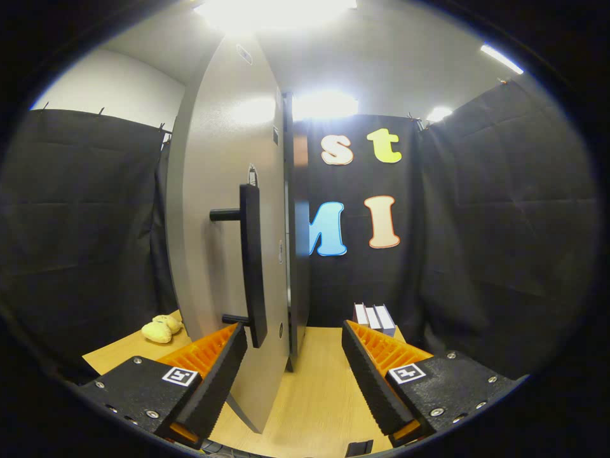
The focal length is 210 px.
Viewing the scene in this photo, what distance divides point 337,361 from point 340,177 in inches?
35.76

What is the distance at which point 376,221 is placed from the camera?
0.96 metres

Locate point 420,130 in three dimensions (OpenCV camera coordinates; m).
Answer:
(0.662, -0.649, 0.932)

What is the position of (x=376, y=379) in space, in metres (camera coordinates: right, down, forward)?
(0.035, 0.081, 0.069)

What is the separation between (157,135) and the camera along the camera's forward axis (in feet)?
3.63

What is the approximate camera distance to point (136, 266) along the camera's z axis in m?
0.91

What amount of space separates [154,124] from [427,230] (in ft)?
6.50

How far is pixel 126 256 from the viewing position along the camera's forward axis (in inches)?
33.77

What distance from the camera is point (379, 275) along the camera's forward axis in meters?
0.95

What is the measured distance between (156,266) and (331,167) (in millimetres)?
1193

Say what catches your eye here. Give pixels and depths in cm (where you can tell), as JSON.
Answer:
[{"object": "yellow toy", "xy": [161, 328], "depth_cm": 57.3}, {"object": "bench", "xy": [317, 394]}, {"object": "grey cabinet door", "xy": [211, 161]}]

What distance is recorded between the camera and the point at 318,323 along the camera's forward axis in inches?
38.89

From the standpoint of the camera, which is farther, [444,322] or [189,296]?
[444,322]

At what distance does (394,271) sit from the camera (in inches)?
37.11

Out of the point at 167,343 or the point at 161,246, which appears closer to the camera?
the point at 167,343

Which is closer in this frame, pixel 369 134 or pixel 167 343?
pixel 167 343

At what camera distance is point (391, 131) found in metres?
0.97

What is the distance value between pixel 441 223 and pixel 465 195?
0.20m
